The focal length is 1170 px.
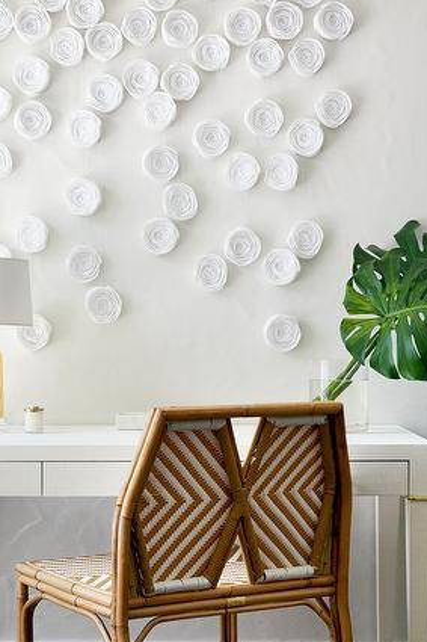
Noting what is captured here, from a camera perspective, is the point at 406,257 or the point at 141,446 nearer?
the point at 141,446

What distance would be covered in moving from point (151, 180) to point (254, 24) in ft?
1.81

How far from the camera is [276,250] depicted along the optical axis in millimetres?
3477

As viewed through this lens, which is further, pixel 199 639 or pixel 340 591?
pixel 199 639

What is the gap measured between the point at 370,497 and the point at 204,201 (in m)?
1.01

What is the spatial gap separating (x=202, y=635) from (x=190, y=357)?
2.73 feet

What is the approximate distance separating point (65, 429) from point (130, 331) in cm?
36

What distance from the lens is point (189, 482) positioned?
2.58 metres

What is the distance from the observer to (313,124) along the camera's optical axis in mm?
3477

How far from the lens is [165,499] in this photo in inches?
100

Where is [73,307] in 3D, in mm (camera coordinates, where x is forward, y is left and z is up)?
(3478, 419, 41)

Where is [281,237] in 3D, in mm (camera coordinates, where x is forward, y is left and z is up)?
(3495, -202, 247)

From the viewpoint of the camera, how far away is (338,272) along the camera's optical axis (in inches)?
138

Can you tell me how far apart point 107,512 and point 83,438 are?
0.52 meters

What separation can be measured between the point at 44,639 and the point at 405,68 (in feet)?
6.61

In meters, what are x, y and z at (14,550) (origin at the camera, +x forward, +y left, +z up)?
(3.48, 0.60, -0.69)

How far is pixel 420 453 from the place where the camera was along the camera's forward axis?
297cm

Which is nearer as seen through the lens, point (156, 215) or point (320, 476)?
point (320, 476)

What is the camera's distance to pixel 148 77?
348cm

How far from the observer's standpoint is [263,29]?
3.50 metres

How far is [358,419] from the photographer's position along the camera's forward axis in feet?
10.8
